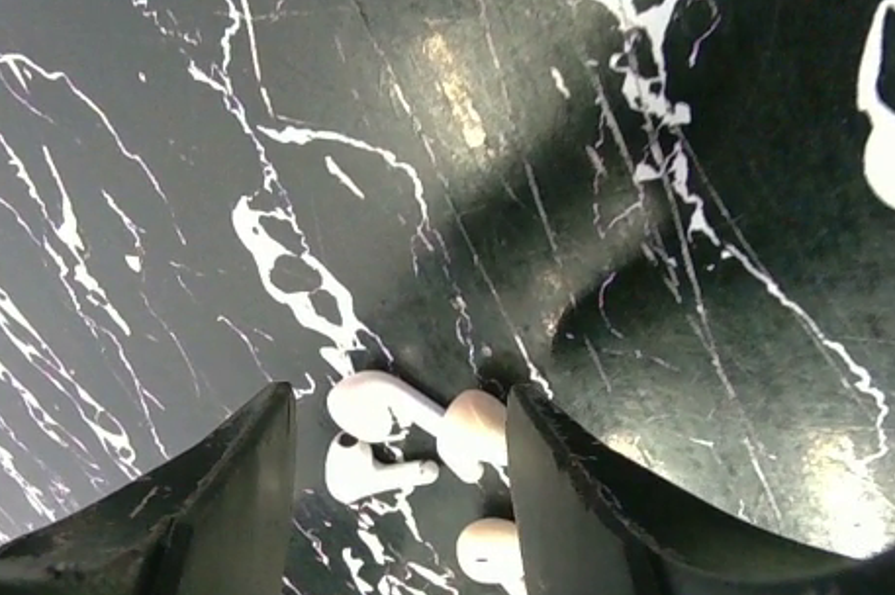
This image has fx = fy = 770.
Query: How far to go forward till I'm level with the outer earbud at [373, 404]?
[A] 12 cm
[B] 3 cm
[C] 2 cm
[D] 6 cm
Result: [C]
